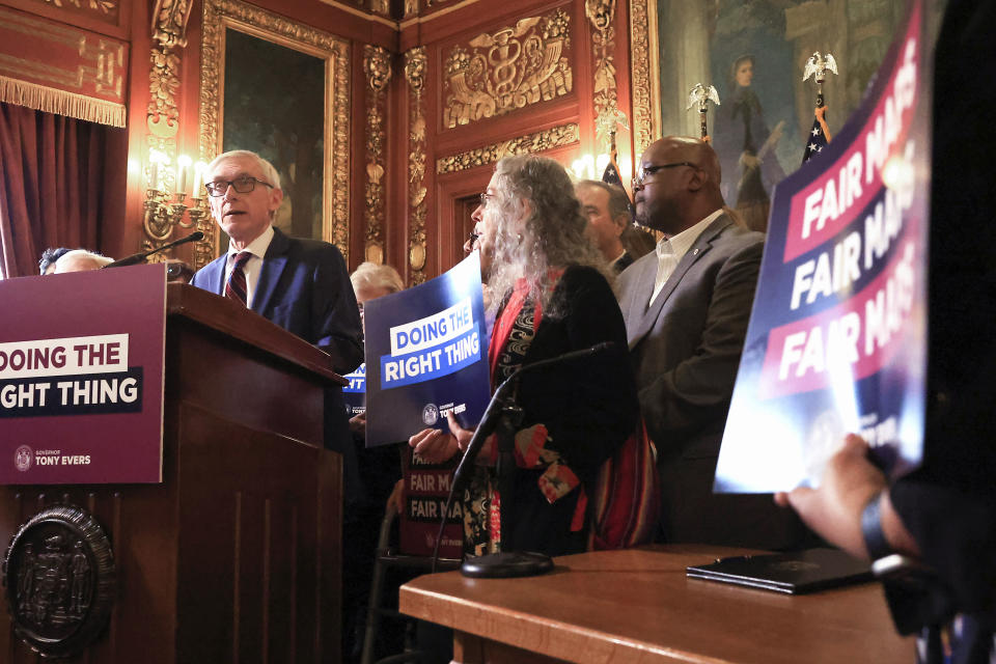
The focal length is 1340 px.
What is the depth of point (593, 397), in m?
2.561
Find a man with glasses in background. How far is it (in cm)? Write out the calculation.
Pixel: (694, 341)
Opposite edges: (672, 136), (716, 544)
Size in the image = √((716 − 672)² + (544 − 136)²) = 410 px
True size ≈ 92.2 cm
Distance = focal length × true size ÷ size in the image = 1340 × 92.2 ÷ 410 = 301.3 cm
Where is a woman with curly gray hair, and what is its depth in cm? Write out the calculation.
Pixel: (555, 395)
Opposite edges: (540, 551), (546, 159)
Size in the image = √((546 − 540)² + (551 − 159)²) = 392 px
True size ≈ 77.4 cm
Distance = focal length × true size ÷ size in the image = 1340 × 77.4 ÷ 392 = 264.6 cm
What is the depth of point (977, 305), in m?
1.424
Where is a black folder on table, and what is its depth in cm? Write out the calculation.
Pixel: (787, 570)
Opposite edges: (686, 572), (868, 570)
Size in the image = √((868 − 686)² + (572 − 570)²) = 182 px
True size ≈ 26.3 cm
Distance = focal length × true size ÷ size in the image = 1340 × 26.3 ÷ 182 = 193.6 cm
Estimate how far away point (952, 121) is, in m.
1.430
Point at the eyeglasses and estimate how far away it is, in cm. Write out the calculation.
Pixel: (654, 169)
Opposite edges: (633, 178), (695, 164)
Size in the image = √((695 − 633)² + (178 − 164)²) = 64 px
True size ≈ 16.3 cm
Distance = focal length × true size ÷ size in the image = 1340 × 16.3 ÷ 64 = 341.3 cm
